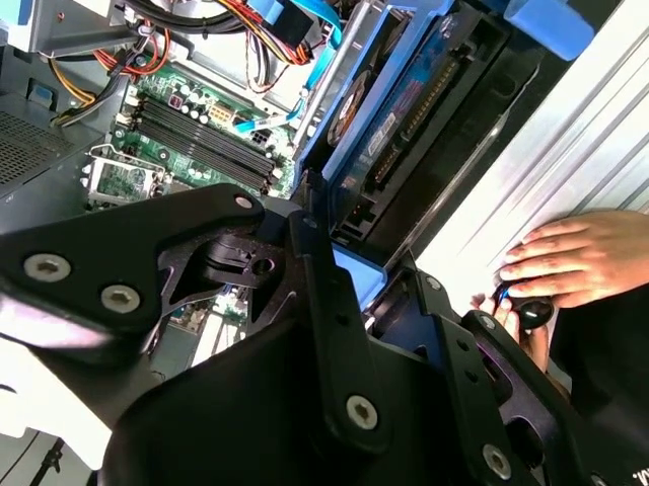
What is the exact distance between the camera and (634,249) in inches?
16.20

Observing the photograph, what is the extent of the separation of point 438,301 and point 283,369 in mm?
59

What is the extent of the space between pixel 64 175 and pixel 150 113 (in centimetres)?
9.2

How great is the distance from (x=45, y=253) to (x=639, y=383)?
2.407 ft

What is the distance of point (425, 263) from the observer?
47.8 cm

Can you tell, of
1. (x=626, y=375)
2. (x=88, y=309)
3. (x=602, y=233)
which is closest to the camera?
(x=88, y=309)

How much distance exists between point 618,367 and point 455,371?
0.676 metres

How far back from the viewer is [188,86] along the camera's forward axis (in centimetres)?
36.0

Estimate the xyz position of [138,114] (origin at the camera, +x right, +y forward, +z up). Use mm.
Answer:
(-170, 368, 117)

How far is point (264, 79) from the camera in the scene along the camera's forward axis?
13.78 inches

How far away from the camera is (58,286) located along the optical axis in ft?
0.200

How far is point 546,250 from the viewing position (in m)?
0.433

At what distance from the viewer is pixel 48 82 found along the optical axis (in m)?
0.369

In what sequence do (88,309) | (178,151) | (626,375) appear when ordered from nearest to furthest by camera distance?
1. (88,309)
2. (178,151)
3. (626,375)

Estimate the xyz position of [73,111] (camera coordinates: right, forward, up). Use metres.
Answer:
(-0.223, 0.355, 0.116)

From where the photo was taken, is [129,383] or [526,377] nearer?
[129,383]

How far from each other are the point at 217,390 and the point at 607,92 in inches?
17.88

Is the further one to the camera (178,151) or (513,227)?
(513,227)

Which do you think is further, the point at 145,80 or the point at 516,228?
the point at 516,228

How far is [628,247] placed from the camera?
41.1 cm

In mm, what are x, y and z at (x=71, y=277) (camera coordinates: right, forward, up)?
(-40, 63, -6)

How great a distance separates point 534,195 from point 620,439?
0.439m

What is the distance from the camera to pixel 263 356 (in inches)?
2.91
